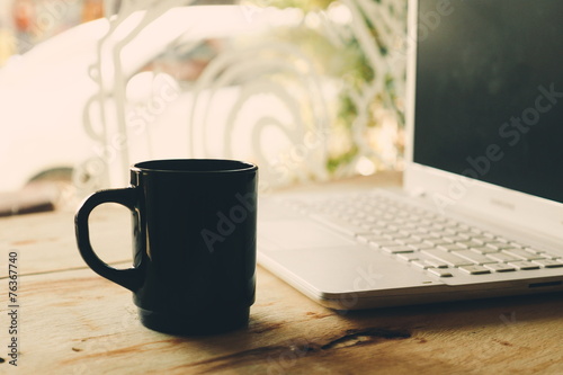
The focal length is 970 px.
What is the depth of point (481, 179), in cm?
87.5
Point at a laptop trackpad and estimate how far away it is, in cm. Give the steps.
Location: (297, 235)
Endpoints: (258, 232), (353, 242)
Size in pixels = √((353 - 258)² + (242 - 232)²) = 96 px
Actual size ≈ 7.7 cm
Distance = focal length · actual size / size in pixels = 970 · 7.7 / 96 = 77.8 cm
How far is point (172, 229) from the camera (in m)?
0.585
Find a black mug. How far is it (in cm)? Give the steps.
Location: (186, 242)
Endpoints: (172, 161), (199, 332)
Size in pixels = √((199 - 172)² + (332 - 161)²) = 173 px
Actual size ≈ 10.5 cm
Distance = focal length · actual size / size in pixels = 970 · 10.5 / 173 = 58.9 cm
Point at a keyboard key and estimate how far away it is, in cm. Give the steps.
Location: (447, 257)
Endpoints: (422, 250), (472, 264)
Size in pixels = √((472 - 422)² + (264 - 250)²) = 52 px
Actual size ≈ 3.7 cm
Distance = focal length · actual size / size in pixels = 970 · 3.7 / 52 = 69.0 cm
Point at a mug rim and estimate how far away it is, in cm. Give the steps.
Location: (195, 161)
Endpoints: (132, 166), (257, 166)
Size in pixels = 257 - 132 = 125 px
Actual size ≈ 8.1 cm
Distance = focal length · actual size / size in pixels = 970 · 8.1 / 125 = 62.9 cm
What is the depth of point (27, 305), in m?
0.665
